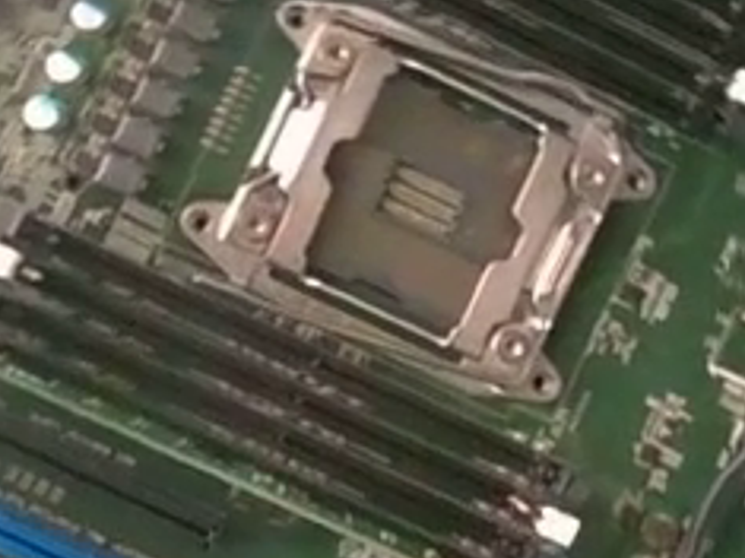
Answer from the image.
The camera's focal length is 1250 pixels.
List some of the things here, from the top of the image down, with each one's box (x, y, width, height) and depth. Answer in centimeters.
1. metal CPU socket: [184, 3, 469, 396]; 31.4 cm
2. black RAM slot: [38, 273, 476, 237]; 30.8 cm

